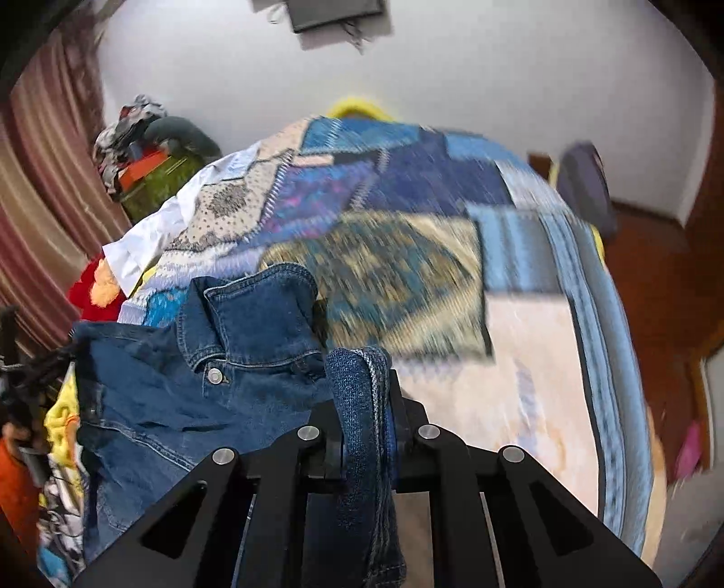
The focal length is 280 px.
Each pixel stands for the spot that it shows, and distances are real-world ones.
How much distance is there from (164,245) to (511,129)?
4.735 ft

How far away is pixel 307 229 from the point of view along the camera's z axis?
1.014ft

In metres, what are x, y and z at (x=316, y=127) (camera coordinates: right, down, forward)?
(-0.109, -0.400, 0.525)

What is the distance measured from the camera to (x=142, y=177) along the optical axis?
3.310 ft

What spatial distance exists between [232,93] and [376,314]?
1588 millimetres

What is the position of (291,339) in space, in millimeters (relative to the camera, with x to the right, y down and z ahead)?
(-55, 26, 201)

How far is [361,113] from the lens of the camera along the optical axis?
3.676 feet

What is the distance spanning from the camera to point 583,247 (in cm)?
24.8

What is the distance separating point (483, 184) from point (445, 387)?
29.0 cm

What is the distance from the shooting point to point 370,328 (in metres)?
0.24

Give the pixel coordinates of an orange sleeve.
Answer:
[14, 489]

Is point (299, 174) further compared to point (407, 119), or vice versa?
point (407, 119)

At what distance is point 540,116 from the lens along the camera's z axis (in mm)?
872

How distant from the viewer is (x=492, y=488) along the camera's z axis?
61 mm

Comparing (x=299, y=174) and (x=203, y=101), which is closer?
(x=299, y=174)

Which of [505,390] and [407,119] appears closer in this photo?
[505,390]

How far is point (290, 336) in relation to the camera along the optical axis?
0.20m

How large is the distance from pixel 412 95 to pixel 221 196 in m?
1.02
